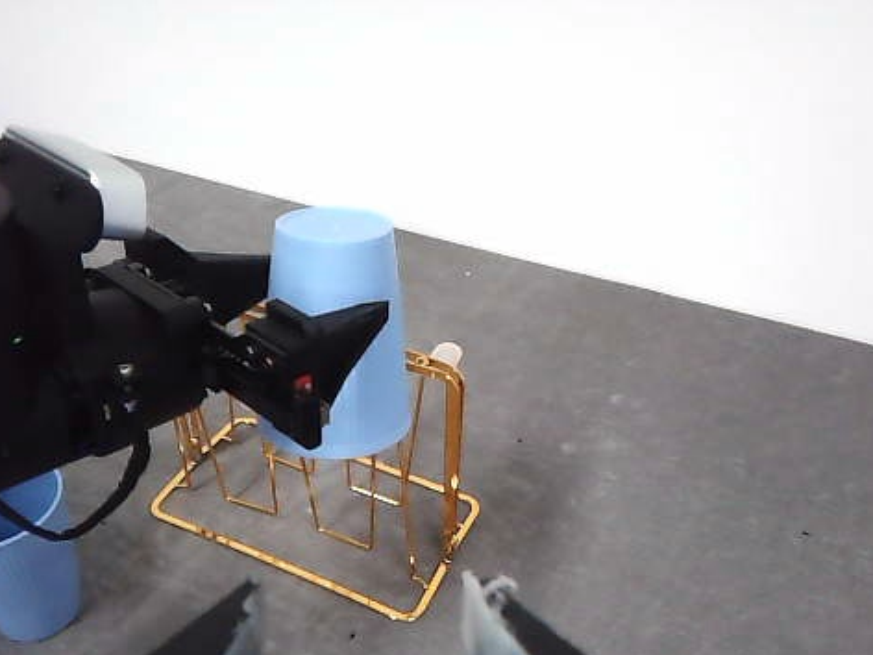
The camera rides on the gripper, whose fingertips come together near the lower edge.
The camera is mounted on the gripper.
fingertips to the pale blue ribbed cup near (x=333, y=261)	left 19mm, up 17mm and forward 235mm
